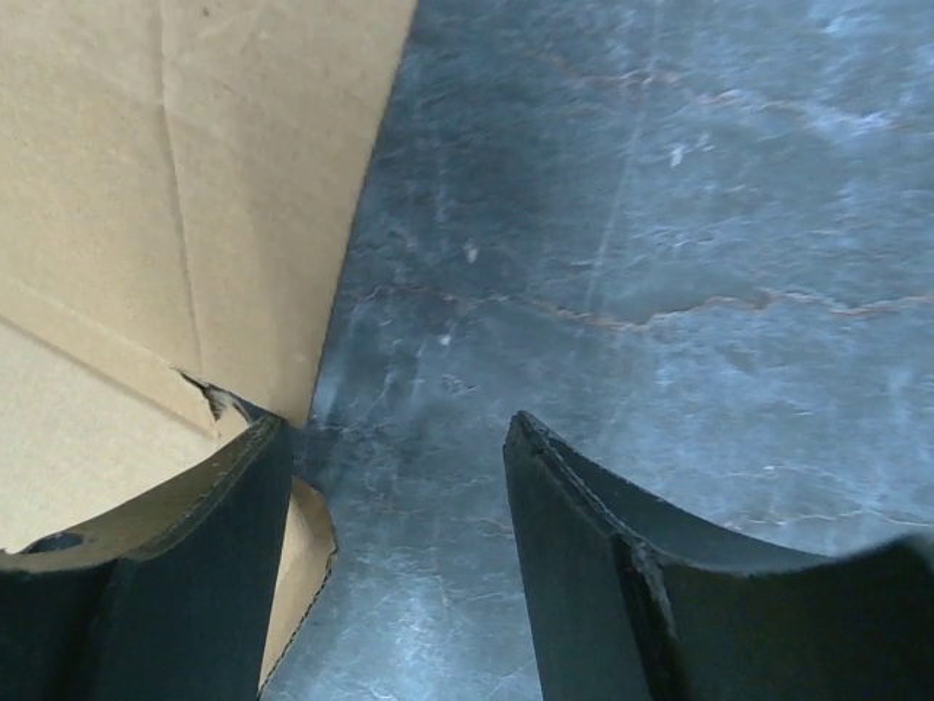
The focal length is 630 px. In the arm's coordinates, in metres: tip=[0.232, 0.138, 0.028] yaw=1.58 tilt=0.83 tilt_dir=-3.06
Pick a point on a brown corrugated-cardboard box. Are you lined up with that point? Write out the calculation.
Brown corrugated-cardboard box: at (91, 156)
Where the gripper would land, going straight down: (404, 409)
Error right in the image ≈ -0.086 m
Error up in the image ≈ 0.069 m
Image right, in the arm's axes = (cos(yaw), sin(yaw)) = (cos(1.58), sin(1.58)) = (-0.009, 1.000)
Image up, in the arm's axes = (-sin(yaw), cos(yaw)) = (-1.000, -0.009)
Move = error right × image right + error up × image up = -0.086 × (-0.009, 1.000) + 0.069 × (-1.000, -0.009) = (-0.068, -0.087) m
Goal = tip + move = (0.232, 0.138) + (-0.068, -0.087) = (0.164, 0.051) m
Length of the move = √((-0.068)² + (-0.087)²) = 0.110 m
Lined up (within 0.02 m)? 0.110 ≥ 0.02, so no
